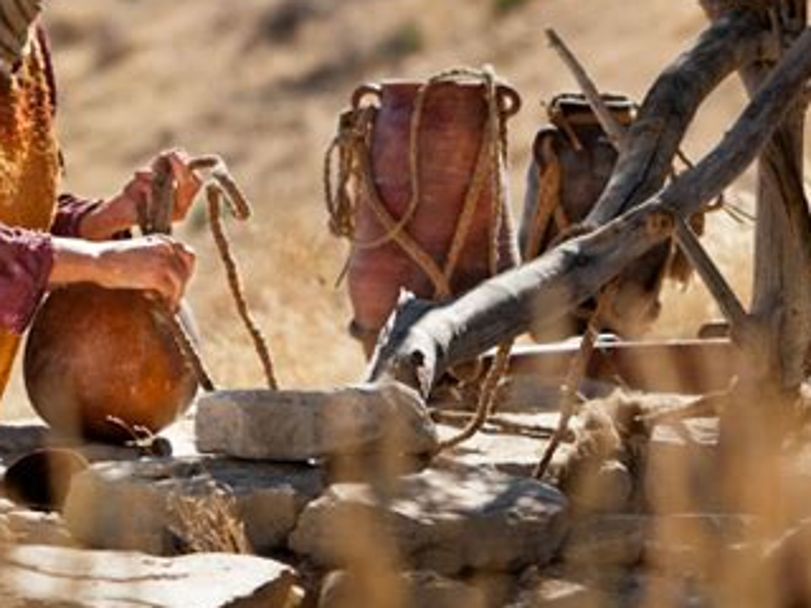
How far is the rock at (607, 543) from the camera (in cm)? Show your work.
Edge pixels: (565, 542), (651, 542)
True size ≈ 15.6 cm
Size in pixels = 651 - 565 = 86 px
Focal length ≈ 2780 px
Depth = focal length × true size / size in pixels = 2780 × 15.6 / 86 = 504.3 cm
